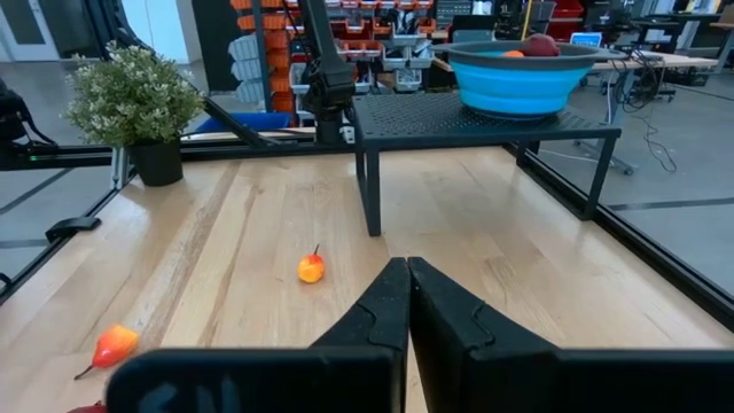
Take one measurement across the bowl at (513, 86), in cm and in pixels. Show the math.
Actual span ≈ 7.6 cm
Edges: (527, 116), (530, 56)
Apparent span = √((530 - 527)² + (116 - 56)²) = 60 px
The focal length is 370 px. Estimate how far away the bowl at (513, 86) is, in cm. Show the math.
Depth = focal length · actual span / apparent span = 370 · 7.6 / 60 = 46.9 cm
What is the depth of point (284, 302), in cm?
38.6
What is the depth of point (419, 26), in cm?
220.1
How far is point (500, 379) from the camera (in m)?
0.045
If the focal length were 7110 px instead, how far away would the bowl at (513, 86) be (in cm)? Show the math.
Depth = focal length · actual span / apparent span = 7110 · 7.6 / 60 = 900.6 cm
